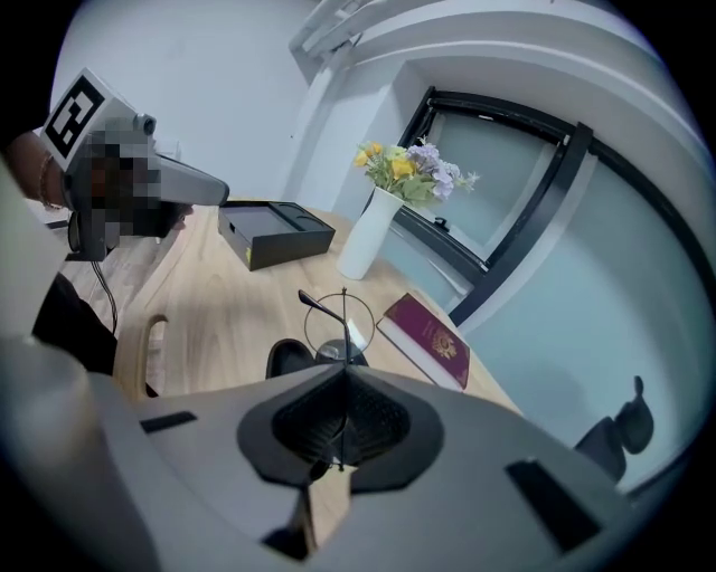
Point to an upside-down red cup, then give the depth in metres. I can't answer that: there isn't an upside-down red cup in the photo.
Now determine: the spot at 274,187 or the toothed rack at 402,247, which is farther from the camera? I don't see the toothed rack anywhere in the frame.
Where in the image can you see any case? 289,358
